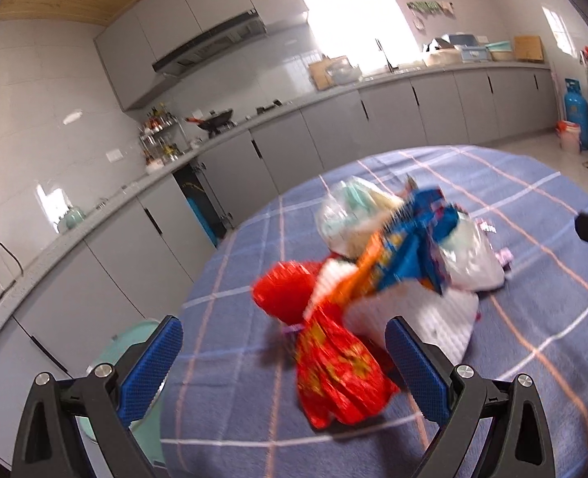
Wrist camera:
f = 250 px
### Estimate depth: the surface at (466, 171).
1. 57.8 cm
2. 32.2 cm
2. 32.2 cm

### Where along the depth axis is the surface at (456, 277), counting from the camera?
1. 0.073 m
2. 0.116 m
2. 0.116 m

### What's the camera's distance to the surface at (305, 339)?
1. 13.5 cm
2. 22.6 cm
1. 13.5 cm

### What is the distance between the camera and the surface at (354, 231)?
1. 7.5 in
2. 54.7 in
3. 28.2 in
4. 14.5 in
1. 7.5 in

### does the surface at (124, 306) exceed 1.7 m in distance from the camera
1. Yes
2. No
2. No

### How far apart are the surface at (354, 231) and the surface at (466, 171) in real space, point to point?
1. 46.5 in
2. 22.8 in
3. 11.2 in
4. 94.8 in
3. 11.2 in

